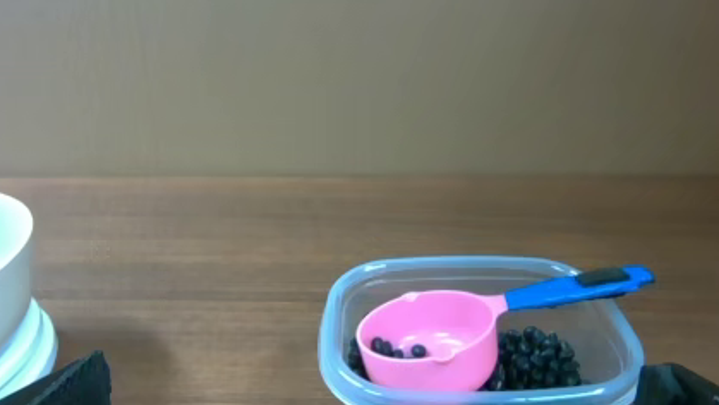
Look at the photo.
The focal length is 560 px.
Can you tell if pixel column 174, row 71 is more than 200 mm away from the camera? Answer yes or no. yes
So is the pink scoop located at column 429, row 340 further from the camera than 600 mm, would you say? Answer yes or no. no
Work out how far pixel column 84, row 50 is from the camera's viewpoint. 580 mm
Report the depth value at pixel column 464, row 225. 532 mm
